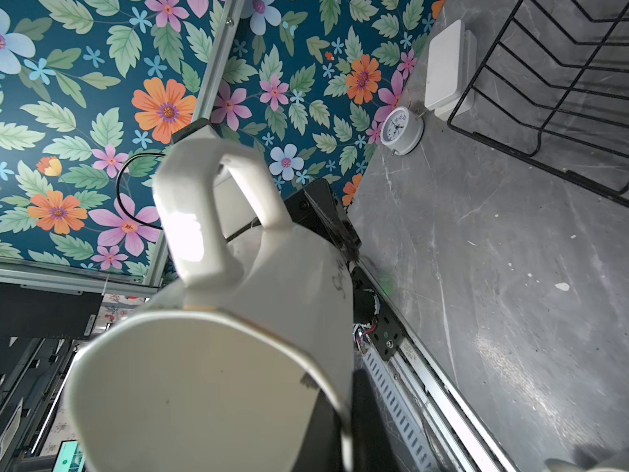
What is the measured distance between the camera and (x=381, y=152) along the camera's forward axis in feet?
2.151

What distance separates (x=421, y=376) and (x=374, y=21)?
70.6 cm

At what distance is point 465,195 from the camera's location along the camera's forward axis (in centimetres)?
43.1

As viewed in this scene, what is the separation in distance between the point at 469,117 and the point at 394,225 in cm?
23.1

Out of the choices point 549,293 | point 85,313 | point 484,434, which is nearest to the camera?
point 549,293

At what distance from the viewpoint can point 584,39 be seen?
31.5cm

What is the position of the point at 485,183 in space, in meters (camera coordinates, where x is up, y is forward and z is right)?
(0.077, 0.403, 0.270)

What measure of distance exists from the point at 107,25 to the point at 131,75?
73mm

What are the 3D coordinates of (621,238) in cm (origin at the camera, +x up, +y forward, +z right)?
(-0.3, 25.7, 32.4)

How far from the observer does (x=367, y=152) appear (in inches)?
30.09

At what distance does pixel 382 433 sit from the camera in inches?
2.59

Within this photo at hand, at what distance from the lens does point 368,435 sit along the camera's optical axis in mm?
65

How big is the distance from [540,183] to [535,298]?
0.464ft

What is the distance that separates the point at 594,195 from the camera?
28.2cm

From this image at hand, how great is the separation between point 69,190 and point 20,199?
7.9cm

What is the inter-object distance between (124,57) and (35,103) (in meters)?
0.169

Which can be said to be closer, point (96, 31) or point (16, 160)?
point (96, 31)

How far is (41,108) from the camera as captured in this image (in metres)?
0.546

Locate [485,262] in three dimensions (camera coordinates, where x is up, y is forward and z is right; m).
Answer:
(-0.036, 0.381, 0.251)

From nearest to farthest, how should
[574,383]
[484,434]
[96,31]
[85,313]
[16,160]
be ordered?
[574,383] < [484,434] < [96,31] < [16,160] < [85,313]

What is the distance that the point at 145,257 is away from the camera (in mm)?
720

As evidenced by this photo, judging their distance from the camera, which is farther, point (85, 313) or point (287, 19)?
point (85, 313)

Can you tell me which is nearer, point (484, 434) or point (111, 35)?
point (484, 434)
